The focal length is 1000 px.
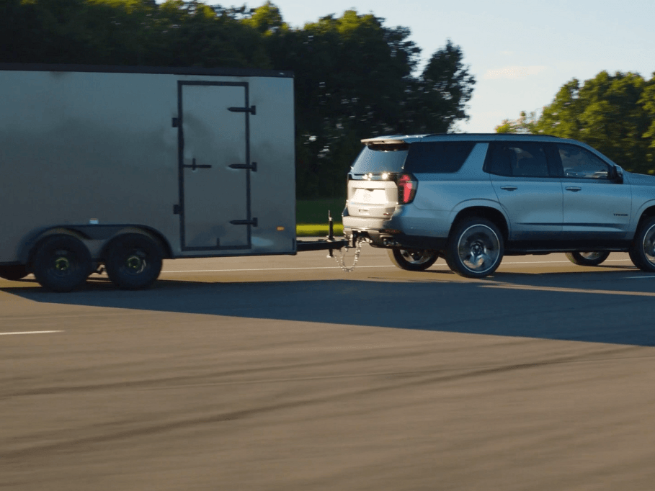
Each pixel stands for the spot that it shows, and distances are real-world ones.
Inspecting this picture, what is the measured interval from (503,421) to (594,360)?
7.45 ft

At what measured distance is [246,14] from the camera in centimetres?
6527

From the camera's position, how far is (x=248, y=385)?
275 inches

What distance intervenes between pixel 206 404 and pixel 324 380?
108 cm

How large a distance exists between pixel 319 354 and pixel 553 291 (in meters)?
5.44

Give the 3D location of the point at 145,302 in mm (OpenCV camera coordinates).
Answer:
(-2105, 653, 11618)

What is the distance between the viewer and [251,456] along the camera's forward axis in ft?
17.0

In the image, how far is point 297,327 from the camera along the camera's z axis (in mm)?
9654

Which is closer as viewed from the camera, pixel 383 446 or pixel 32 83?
pixel 383 446

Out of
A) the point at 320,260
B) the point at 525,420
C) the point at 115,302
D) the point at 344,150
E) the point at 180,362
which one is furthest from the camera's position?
the point at 344,150

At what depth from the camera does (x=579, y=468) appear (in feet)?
16.2

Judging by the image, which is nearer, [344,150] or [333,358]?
[333,358]

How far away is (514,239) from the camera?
47.4ft

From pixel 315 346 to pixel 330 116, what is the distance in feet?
177

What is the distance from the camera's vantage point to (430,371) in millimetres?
7474

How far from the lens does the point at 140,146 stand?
1267cm

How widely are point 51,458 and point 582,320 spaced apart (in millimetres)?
6407

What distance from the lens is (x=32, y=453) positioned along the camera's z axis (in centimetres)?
523

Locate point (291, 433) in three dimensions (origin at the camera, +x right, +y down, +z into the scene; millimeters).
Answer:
(-202, 1059, 5640)

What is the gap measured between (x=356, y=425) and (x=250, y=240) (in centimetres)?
757

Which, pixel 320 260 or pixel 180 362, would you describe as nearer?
pixel 180 362

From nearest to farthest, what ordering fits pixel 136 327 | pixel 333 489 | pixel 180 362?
pixel 333 489, pixel 180 362, pixel 136 327

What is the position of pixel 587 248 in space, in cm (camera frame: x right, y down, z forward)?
(388, 4, 1490)
